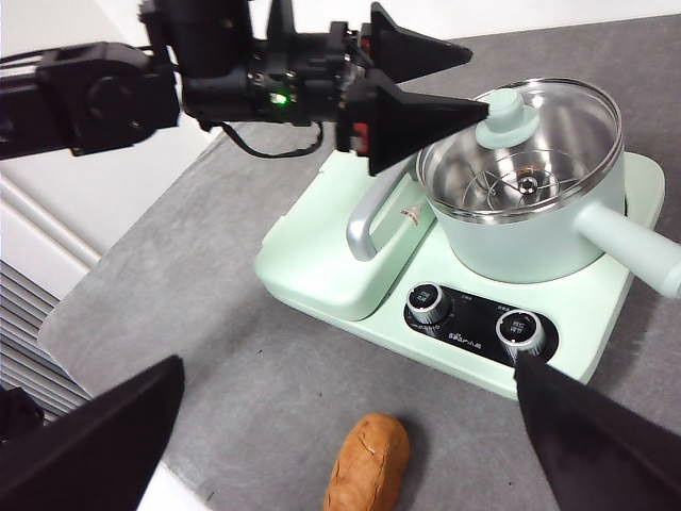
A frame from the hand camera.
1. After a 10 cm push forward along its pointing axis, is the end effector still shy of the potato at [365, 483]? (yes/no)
yes
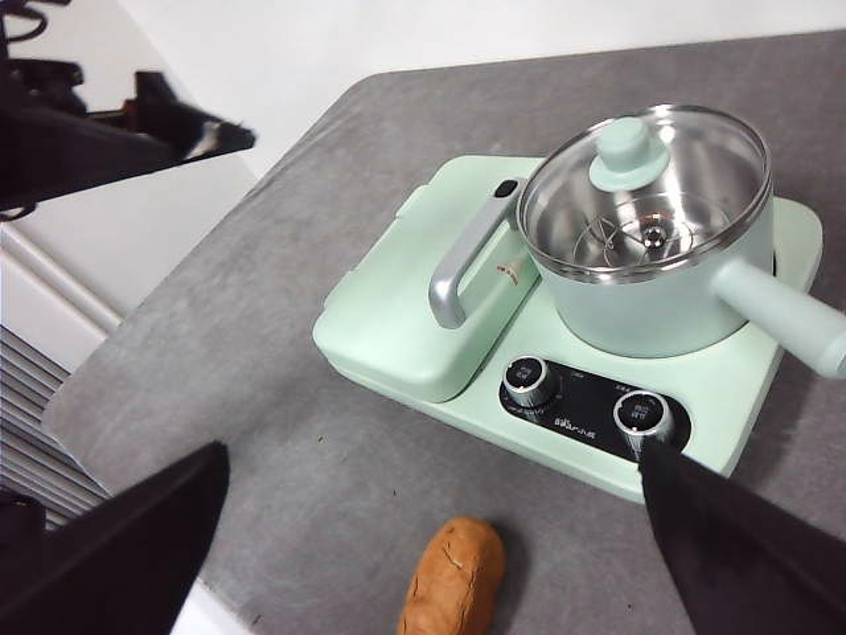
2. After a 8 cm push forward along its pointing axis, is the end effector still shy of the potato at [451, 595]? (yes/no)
yes
